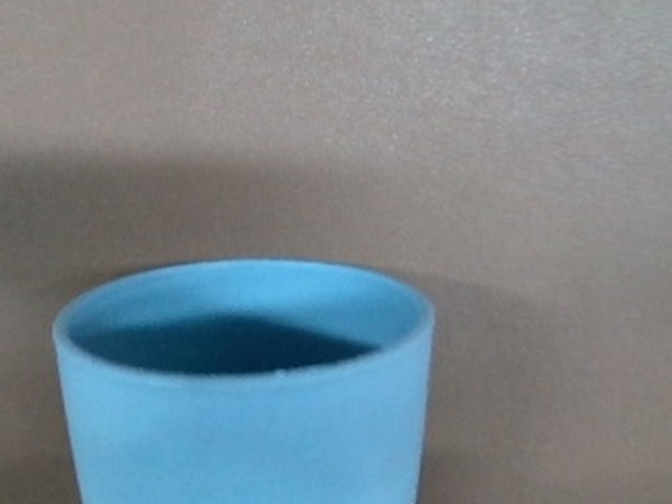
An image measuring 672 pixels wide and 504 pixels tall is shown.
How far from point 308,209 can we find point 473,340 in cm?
5.5

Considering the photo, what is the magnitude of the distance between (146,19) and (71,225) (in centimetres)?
5.5

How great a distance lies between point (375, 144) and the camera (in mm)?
201

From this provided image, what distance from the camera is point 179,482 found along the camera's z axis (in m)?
0.163

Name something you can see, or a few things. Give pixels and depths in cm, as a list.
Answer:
- unmarked cup [244,502]: 16.3 cm

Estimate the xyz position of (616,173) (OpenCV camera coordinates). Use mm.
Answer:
(69, -19, 205)

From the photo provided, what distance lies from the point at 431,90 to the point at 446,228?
3.4 cm

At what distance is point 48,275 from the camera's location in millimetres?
204

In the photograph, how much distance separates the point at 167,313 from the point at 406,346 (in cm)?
6.6

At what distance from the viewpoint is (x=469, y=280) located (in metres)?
0.208

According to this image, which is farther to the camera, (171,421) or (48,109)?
(48,109)

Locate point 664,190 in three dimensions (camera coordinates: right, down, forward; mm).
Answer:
(81, -15, 206)

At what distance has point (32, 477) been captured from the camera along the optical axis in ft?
0.703

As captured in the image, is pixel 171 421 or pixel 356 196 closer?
pixel 171 421

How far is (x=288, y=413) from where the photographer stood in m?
0.161

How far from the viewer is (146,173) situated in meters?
0.201

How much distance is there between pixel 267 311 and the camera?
8.26 inches
